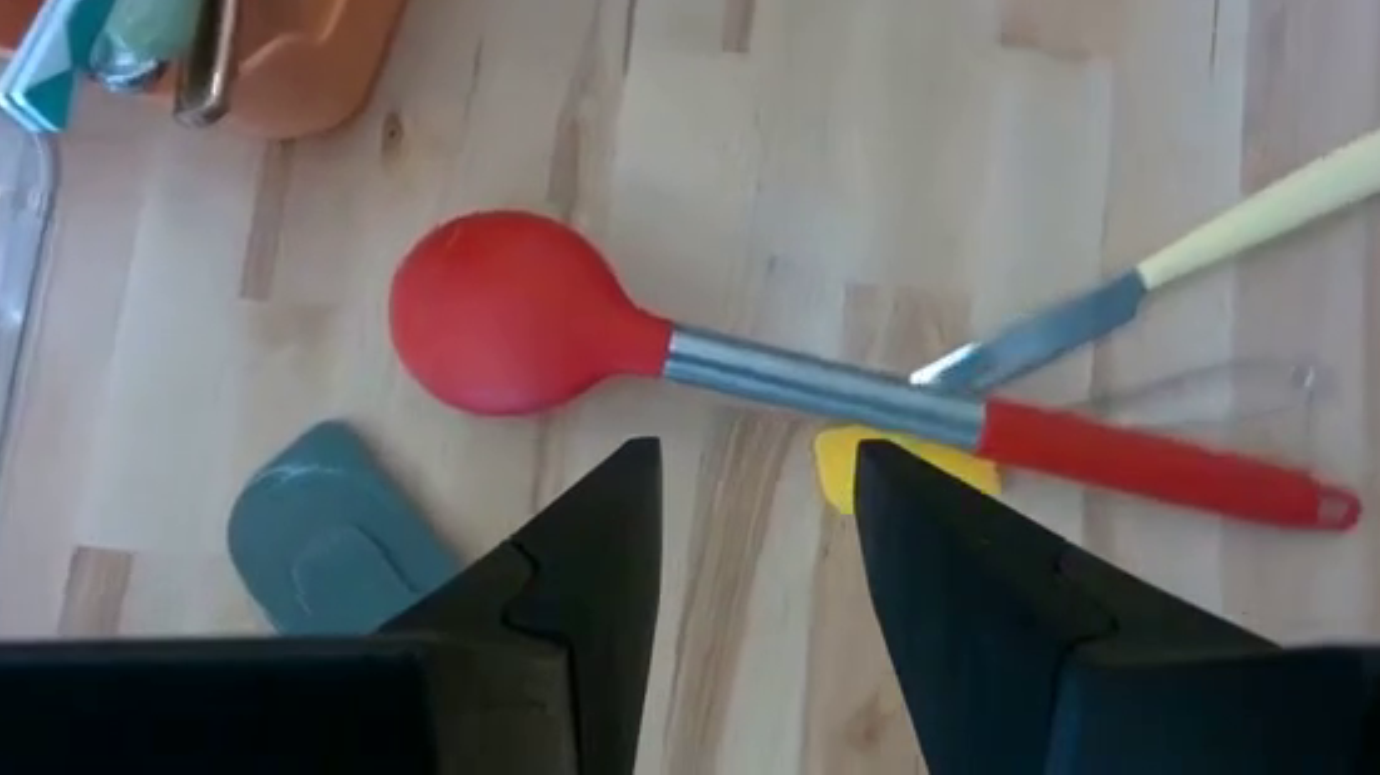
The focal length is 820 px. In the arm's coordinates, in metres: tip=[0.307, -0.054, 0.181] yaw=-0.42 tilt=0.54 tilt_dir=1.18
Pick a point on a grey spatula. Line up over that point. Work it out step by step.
Grey spatula: pixel (329, 530)
Spot straight below the gripper: (727, 483)
Error right in the image ~ -0.137 m
Error up in the image ~ -0.016 m
Image right, in the arm's axes = (cos(yaw), sin(yaw)) = (cos(-0.42), sin(-0.42)) = (0.913, -0.408)
Image up, in the arm's axes = (-sin(yaw), cos(yaw)) = (0.408, 0.913)
Move = error right * image right + error up * image up = -0.137 * (0.913, -0.408) + (-0.016) * (0.408, 0.913) = (-0.132, 0.041) m
New position = tip + move = (0.307, -0.054) + (-0.132, 0.041) = (0.175, -0.013) m
Length of the move = sqrt((-0.132)**2 + 0.041**2) = 0.138 m
Lined up already (within 0.02 m)? 0.138 >= 0.02, so no
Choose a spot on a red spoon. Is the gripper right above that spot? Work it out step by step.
Red spoon: pixel (706, 349)
Spot straight below the gripper: (727, 483)
Error right in the image ~ -0.007 m
Error up in the image ~ 0.040 m
Image right, in the arm's axes = (cos(yaw), sin(yaw)) = (cos(-0.42), sin(-0.42)) = (0.913, -0.408)
Image up, in the arm's axes = (-sin(yaw), cos(yaw)) = (0.408, 0.913)
Move = error right * image right + error up * image up = -0.007 * (0.913, -0.408) + 0.040 * (0.408, 0.913) = (0.010, 0.039) m
New position = tip + move = (0.307, -0.054) + (0.010, 0.039) = (0.317, -0.015) m
Length of the move = sqrt(0.010**2 + 0.039**2) = 0.040 m
Lined up (within 0.02 m)? 0.040 >= 0.02, so no
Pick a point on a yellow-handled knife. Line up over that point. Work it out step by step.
Yellow-handled knife: pixel (1233, 237)
Spot straight below the gripper: (727, 483)
Error right in the image ~ 0.177 m
Error up in the image ~ 0.084 m
Image right, in the arm's axes = (cos(yaw), sin(yaw)) = (cos(-0.42), sin(-0.42)) = (0.913, -0.408)
Image up, in the arm's axes = (-sin(yaw), cos(yaw)) = (0.408, 0.913)
Move = error right * image right + error up * image up = 0.177 * (0.913, -0.408) + 0.084 * (0.408, 0.913) = (0.196, 0.004) m
New position = tip + move = (0.307, -0.054) + (0.196, 0.004) = (0.503, -0.050) m
Length of the move = sqrt(0.196**2 + 0.004**2) = 0.196 m
Lined up already (within 0.02 m)? 0.196 >= 0.02, so no
